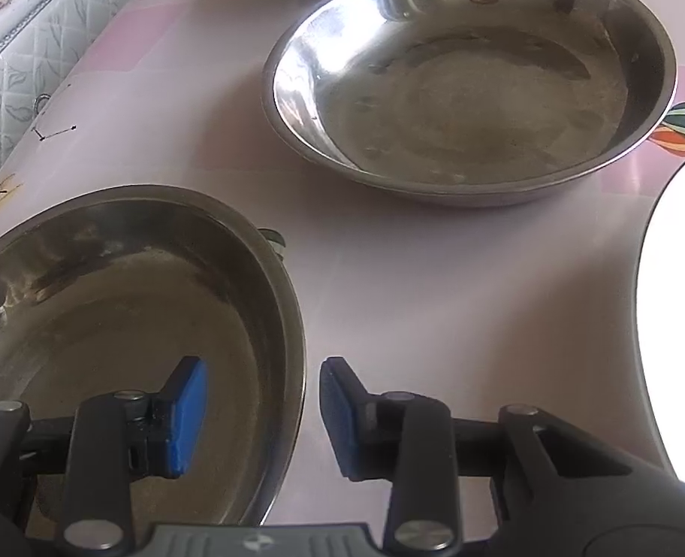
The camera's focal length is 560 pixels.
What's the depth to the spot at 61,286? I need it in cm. Around 21.4 centimetres.
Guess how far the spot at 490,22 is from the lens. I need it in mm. Around 288 millimetres.
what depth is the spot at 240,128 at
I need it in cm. Around 29.8 centimetres.
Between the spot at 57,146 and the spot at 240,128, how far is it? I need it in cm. Around 13.9 centimetres.
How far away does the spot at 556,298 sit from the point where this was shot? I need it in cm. Around 19.5 centimetres.
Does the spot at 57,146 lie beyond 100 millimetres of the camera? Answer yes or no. Yes.
